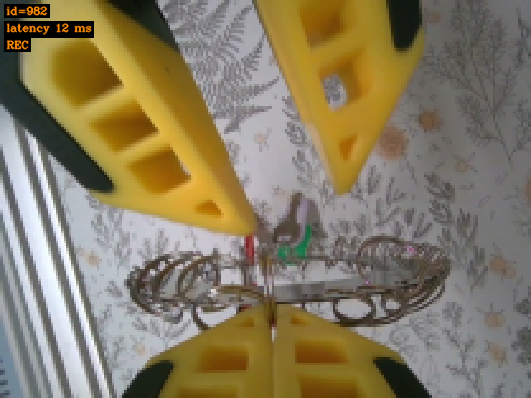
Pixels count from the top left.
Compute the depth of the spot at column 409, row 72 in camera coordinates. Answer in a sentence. The depth at the spot at column 409, row 72 is 6.6 centimeters.
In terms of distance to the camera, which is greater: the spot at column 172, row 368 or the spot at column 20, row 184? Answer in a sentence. Seen from the camera, of the spot at column 172, row 368 and the spot at column 20, row 184 the further one is the spot at column 20, row 184.
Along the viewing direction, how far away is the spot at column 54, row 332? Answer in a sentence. The distance between the lens and the spot at column 54, row 332 is 31.5 centimeters.
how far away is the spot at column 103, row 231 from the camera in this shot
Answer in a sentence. The distance from the camera to the spot at column 103, row 231 is 31.1 centimeters.
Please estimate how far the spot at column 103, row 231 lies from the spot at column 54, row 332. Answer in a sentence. Measured in 3D, the distance from the spot at column 103, row 231 to the spot at column 54, row 332 is 11.1 centimeters.
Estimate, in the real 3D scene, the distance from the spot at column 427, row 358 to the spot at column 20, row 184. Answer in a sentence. From the spot at column 427, row 358 to the spot at column 20, row 184 it is 41.7 centimeters.
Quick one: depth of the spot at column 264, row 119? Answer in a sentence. The image puts the spot at column 264, row 119 at a depth of 29.6 centimeters.
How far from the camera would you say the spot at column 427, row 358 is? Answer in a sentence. The depth at the spot at column 427, row 358 is 28.1 centimeters.
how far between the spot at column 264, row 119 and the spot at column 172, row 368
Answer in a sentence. The estimated distance from the spot at column 172, row 368 to the spot at column 264, row 119 is 25.7 centimeters.
